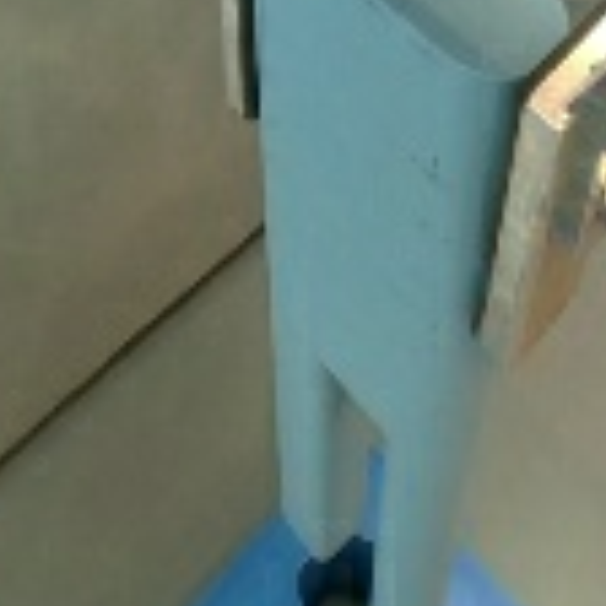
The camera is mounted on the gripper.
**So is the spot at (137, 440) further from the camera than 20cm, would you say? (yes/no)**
yes

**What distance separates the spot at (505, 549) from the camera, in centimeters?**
41cm

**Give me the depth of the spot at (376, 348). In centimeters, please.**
17cm

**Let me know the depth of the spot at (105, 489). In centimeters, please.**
43cm

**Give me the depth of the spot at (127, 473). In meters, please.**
0.44m

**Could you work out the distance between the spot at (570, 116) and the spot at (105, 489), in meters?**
0.36m

